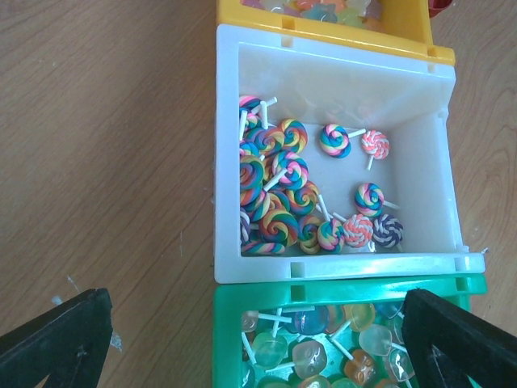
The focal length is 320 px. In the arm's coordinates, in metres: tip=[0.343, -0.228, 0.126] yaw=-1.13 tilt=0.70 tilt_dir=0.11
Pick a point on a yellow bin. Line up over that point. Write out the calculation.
Yellow bin: pixel (405, 19)
Spot straight below the gripper: (234, 298)
Gap right in the picture ≈ 0.143 m
Gap up in the picture ≈ 0.204 m
Picture right, in the arm's axes = (cos(yaw), sin(yaw)) = (cos(-1.13), sin(-1.13)) = (0.427, -0.904)
Picture up, in the arm's axes = (-sin(yaw), cos(yaw)) = (0.904, 0.427)
Move = gap right · picture right + gap up · picture up = 0.143 · (0.427, -0.904) + 0.204 · (0.904, 0.427) = (0.245, -0.042) m
Goal = tip + move = (0.343, -0.228) + (0.245, -0.042) = (0.588, -0.270) m
Length of the move = √(0.245² + (-0.042)²) = 0.249 m
Already lined up (within 0.02 m)? 0.249 ≥ 0.02, so no
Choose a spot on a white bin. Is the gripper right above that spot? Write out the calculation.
White bin: pixel (325, 84)
Spot straight below the gripper: (234, 298)
Gap right in the picture ≈ 0.059 m
Gap up in the picture ≈ 0.120 m
Picture right, in the arm's axes = (cos(yaw), sin(yaw)) = (cos(-1.13), sin(-1.13)) = (0.427, -0.904)
Picture up, in the arm's axes = (-sin(yaw), cos(yaw)) = (0.904, 0.427)
Move = gap right · picture right + gap up · picture up = 0.059 · (0.427, -0.904) + 0.120 · (0.904, 0.427) = (0.134, -0.002) m
Goal = tip + move = (0.343, -0.228) + (0.134, -0.002) = (0.477, -0.230) m
Length of the move = √(0.134² + (-0.002)²) = 0.134 m
Lined up (within 0.02 m)? 0.134 ≥ 0.02, so no
